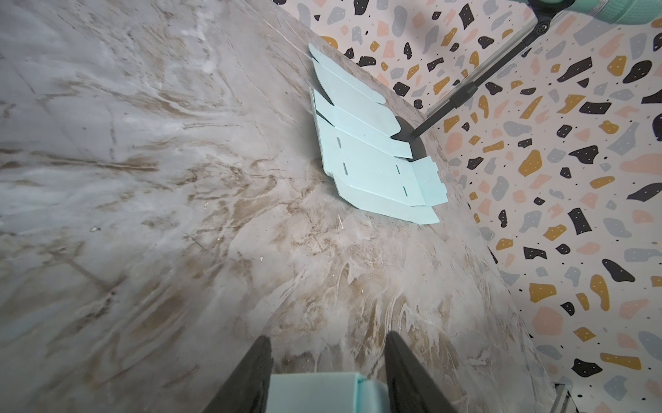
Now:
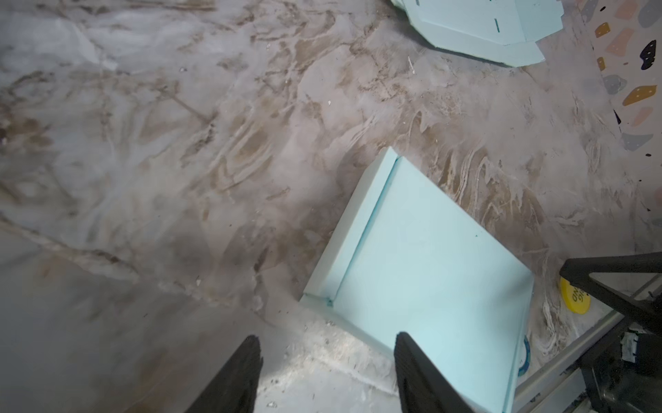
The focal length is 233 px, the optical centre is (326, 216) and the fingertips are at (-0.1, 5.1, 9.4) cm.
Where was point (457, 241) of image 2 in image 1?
out of view
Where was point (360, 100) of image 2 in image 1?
[293, 255]
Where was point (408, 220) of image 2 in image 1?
out of view
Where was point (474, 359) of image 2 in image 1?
out of view
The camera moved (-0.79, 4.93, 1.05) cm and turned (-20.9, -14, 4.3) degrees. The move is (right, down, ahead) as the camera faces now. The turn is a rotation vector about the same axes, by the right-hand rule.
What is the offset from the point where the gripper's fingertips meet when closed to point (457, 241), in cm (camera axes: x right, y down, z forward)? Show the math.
In image 1: out of view, so can't triangulate
Depth: about 15.8 cm
Right of the camera = (x - centre x) * depth / focal length = (457 - 326) * 15.8 / 233 = 8.9 cm
Down from the camera = (y - centre y) * depth / focal length = (241 - 216) * 15.8 / 233 = 1.7 cm
Offset = (right, down, depth) - fingertips = (8.9, 1.7, 15.8) - (-0.1, 5.1, 9.4) = (9.0, -3.4, 6.4) cm
Between the fingers? no
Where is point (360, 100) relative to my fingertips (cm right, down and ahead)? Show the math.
In image 1: (293, 255)
Lens distortion: small, but non-square pixels can throw off triangulation
Depth: about 20.3 cm
Right of the camera: about 3.0 cm
Down from the camera: about -9.5 cm
Offset = (right, down, depth) - fingertips = (3.0, -9.5, 20.3) - (-0.1, 5.1, 9.4) = (3.1, -14.6, 10.9) cm
Between the fingers? no
